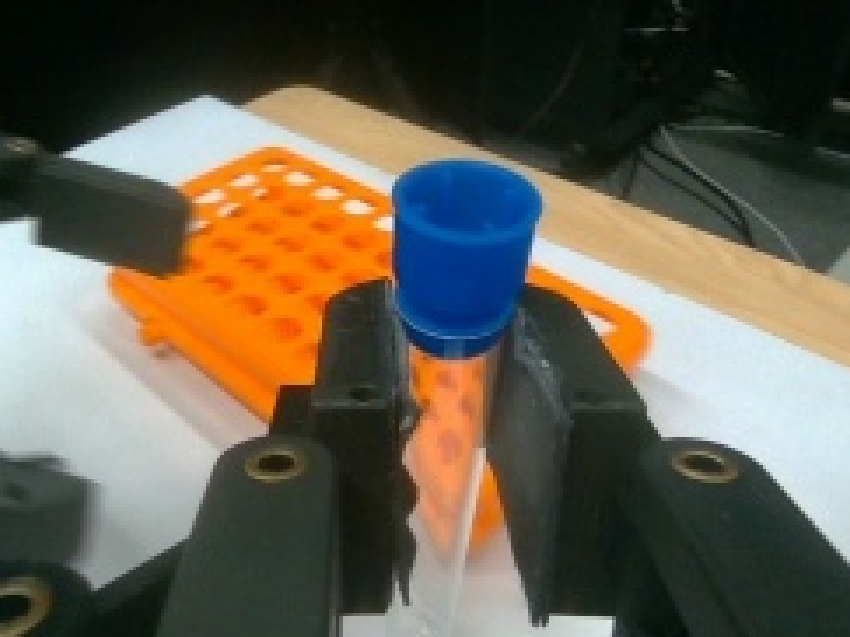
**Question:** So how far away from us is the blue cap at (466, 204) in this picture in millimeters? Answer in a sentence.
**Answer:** Measured from the camera, the blue cap at (466, 204) is 80 mm away.

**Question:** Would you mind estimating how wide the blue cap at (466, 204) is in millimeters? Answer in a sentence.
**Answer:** The width across the blue cap at (466, 204) works out to 13 mm.

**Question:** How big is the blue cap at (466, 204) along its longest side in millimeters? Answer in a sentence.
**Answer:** In real life, the blue cap at (466, 204) is about 20 mm long.

